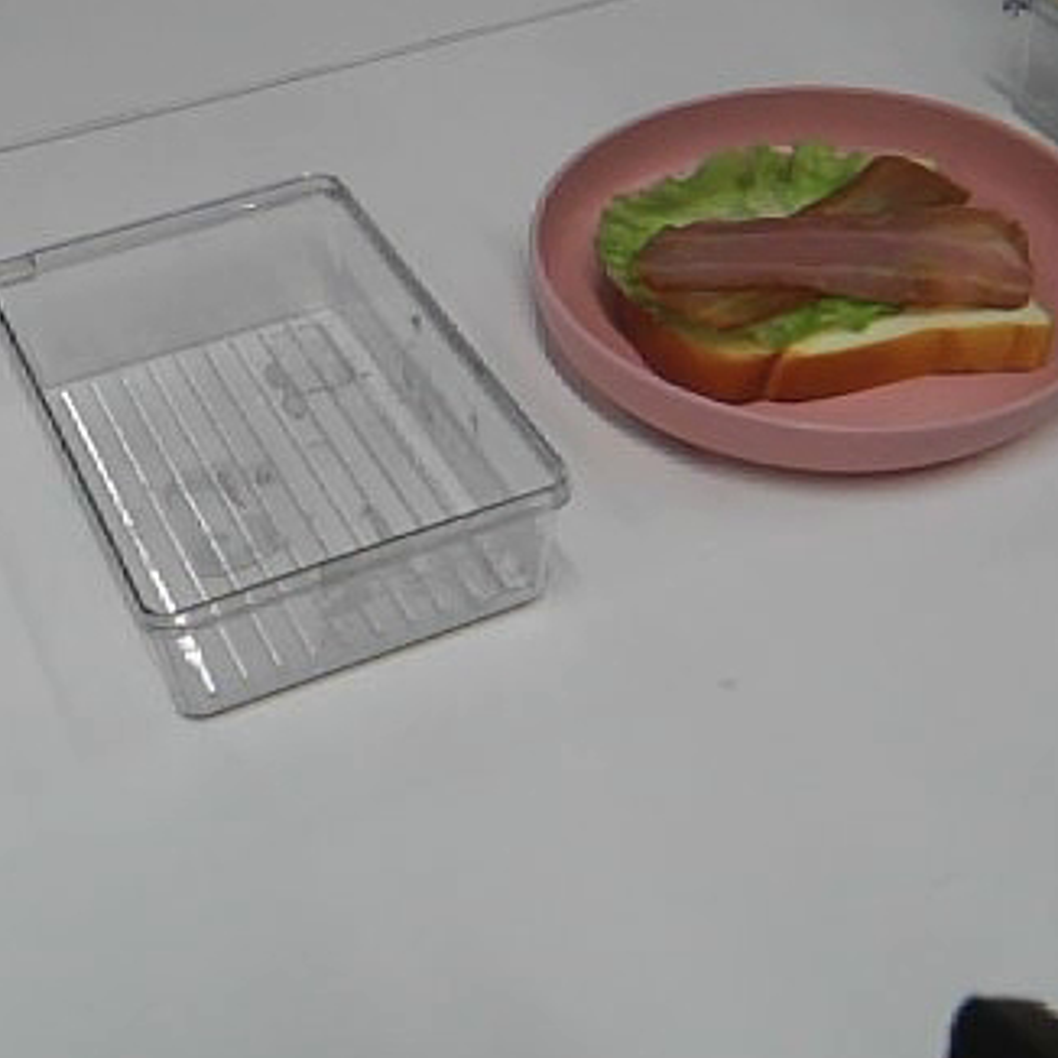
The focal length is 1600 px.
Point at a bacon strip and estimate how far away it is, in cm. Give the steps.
Location: (913, 251)
Opposite edges: (647, 246), (1027, 257)
Size in the image = sqrt((1027 - 647)^2 + (257 - 246)^2) = 380 px
Actual size ≈ 12.9 cm
Depth = focal length * actual size / size in the image = 1600 * 12.9 / 380 = 54.3 cm
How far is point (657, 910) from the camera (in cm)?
42.7
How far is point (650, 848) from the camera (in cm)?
44.0
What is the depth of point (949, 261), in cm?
55.3
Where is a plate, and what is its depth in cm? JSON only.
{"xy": [929, 420], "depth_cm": 54.8}
